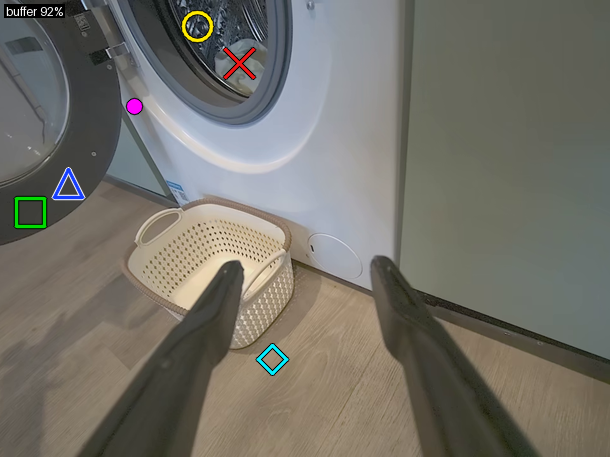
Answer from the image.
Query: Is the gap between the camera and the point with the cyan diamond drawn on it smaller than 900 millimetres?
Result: yes
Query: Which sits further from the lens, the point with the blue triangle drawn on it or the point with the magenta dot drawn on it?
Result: the point with the magenta dot drawn on it
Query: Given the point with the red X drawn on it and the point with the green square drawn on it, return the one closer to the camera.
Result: the point with the green square drawn on it
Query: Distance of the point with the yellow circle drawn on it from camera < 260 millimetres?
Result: no
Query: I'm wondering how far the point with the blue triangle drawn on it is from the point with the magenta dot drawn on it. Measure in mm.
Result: 196 millimetres
